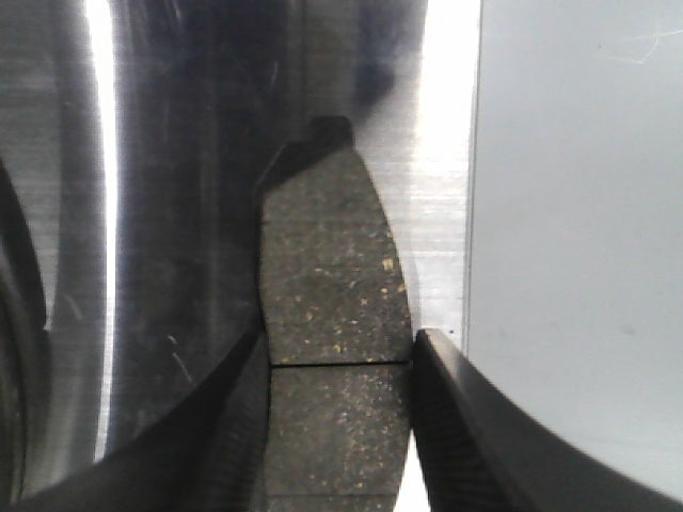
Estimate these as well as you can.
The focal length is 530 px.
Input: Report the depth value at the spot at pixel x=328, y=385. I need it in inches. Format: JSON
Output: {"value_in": 4.7}
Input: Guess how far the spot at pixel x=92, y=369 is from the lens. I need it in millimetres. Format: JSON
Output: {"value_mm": 142}
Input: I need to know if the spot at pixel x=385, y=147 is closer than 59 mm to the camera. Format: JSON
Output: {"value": false}
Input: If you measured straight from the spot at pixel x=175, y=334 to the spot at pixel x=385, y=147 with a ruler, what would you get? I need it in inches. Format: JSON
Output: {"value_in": 2.9}
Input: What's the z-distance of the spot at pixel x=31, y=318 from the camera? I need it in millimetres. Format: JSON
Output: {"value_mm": 134}
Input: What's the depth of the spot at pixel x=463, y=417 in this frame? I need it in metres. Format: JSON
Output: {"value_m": 0.081}
